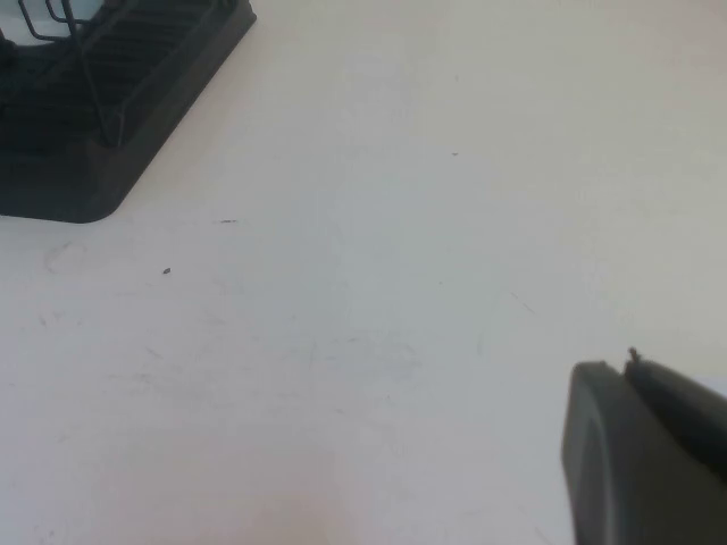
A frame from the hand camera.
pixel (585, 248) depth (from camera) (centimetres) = 34.4
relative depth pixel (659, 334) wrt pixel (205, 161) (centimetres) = -11.5
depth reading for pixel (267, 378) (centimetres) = 28.4
